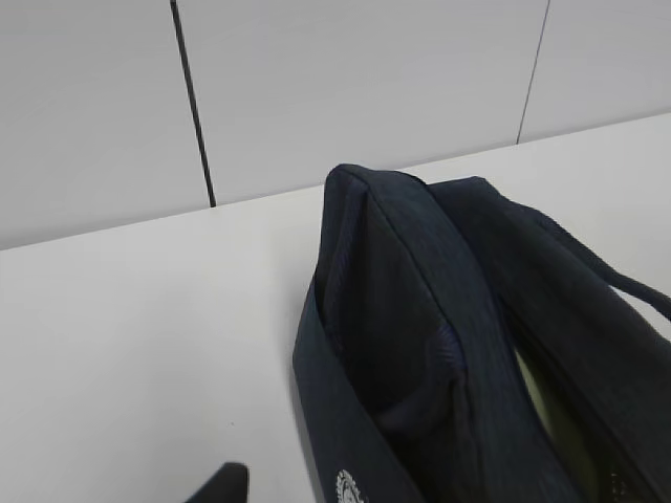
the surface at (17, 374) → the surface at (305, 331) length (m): 0.24
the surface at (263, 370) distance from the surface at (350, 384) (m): 0.15
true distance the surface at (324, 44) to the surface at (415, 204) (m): 0.30
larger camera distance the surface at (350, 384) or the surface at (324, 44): surface at (324, 44)
